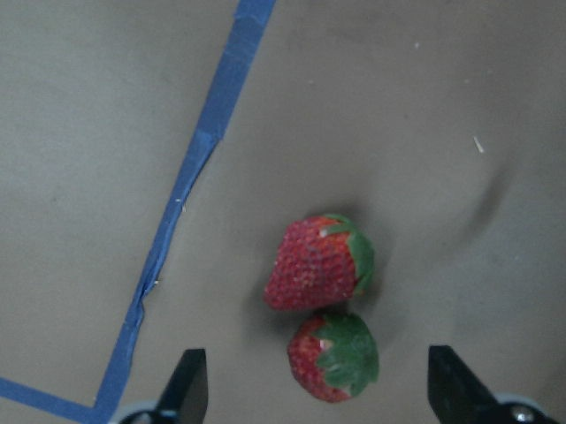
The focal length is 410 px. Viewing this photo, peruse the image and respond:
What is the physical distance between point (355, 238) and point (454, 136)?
0.051m

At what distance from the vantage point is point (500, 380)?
0.578ft

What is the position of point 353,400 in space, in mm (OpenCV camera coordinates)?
(30, 82, 180)

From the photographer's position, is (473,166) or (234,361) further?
(234,361)

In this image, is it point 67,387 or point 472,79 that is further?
point 67,387

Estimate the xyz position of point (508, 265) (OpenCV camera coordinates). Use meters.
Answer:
(0.087, 0.020, 0.159)

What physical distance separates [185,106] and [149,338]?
95 millimetres

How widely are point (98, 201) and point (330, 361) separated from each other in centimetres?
10.1

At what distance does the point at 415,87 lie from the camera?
0.138 meters

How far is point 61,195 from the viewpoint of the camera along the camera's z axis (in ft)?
0.490

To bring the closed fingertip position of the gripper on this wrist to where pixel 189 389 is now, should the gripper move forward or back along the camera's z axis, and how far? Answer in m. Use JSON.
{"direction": "back", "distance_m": 0.038}

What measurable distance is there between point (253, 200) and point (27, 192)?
0.082 m

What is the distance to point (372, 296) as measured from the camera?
0.537 ft

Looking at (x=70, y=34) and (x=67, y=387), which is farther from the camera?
(x=67, y=387)

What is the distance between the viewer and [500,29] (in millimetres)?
133

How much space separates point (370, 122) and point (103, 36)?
0.092 meters

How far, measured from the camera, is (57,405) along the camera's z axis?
0.588 ft

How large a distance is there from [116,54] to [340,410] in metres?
0.167

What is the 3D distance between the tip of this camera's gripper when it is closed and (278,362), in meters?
0.020

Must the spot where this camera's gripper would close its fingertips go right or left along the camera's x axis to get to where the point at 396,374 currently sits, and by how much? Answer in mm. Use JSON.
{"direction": "right", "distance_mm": 36}

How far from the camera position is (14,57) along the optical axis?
0.441 feet

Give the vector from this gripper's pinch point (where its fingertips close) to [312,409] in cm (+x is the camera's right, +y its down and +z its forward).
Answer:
(0.0, 2.9, 2.0)

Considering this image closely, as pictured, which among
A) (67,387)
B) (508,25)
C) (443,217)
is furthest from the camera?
(67,387)

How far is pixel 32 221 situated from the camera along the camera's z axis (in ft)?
0.499

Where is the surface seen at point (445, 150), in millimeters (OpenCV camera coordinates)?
(57, -22, 145)

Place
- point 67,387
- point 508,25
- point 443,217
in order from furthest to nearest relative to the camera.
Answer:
point 67,387
point 443,217
point 508,25

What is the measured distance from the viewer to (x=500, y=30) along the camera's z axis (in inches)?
5.23
